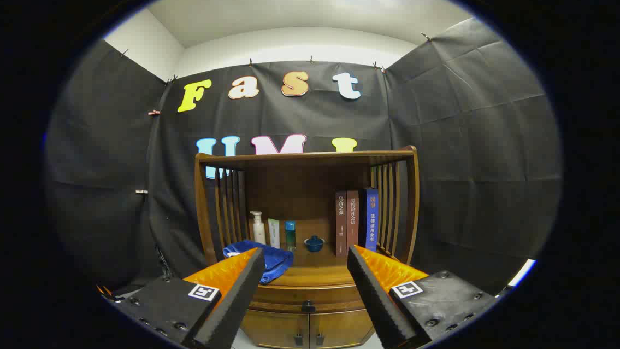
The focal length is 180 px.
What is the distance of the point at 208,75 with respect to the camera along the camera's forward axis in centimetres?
108.5

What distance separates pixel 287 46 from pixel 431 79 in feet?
4.10

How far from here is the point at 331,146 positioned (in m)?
1.12

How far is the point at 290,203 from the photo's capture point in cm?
74.1

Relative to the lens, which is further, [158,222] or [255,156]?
[158,222]

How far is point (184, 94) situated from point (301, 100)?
0.96 metres

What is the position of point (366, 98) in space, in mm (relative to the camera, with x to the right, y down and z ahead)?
(430, -649, 1184)

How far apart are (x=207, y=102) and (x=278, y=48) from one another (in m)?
0.85

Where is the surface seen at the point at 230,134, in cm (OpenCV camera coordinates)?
(-53.0, -30.4, 108.3)

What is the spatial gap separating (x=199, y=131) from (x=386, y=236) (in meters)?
1.30

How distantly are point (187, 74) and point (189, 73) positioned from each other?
0.02m

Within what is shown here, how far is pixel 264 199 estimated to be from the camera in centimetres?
74.7

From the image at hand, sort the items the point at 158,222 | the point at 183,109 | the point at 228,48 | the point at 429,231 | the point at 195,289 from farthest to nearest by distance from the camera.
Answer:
the point at 228,48, the point at 183,109, the point at 158,222, the point at 429,231, the point at 195,289

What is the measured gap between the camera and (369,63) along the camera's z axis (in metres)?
1.24

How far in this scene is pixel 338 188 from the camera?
2.421 ft

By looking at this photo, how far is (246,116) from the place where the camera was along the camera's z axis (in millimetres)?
1107

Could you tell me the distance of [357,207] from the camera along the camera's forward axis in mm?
567

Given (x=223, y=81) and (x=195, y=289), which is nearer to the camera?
(x=195, y=289)

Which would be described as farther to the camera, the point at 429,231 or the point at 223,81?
the point at 223,81

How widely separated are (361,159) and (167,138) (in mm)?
1317

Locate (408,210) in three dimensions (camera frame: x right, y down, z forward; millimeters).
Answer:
(253, 104, 399)

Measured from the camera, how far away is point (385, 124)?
1176 mm

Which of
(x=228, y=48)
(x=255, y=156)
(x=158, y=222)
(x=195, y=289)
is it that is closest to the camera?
(x=195, y=289)
